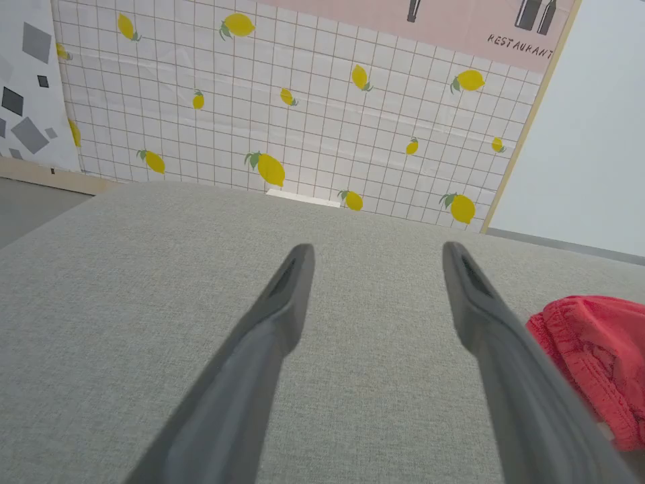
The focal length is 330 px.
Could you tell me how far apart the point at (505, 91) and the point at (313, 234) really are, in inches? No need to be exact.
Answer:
Roughly 29 in.
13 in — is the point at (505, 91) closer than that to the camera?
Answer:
No.
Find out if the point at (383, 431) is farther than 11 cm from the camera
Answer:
Yes.
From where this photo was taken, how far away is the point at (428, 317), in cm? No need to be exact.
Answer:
29 cm, roughly.
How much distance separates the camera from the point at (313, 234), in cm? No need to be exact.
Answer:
It's roughly 39 cm from the lens.
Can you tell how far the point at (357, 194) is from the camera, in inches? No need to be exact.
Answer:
39 in from the camera.
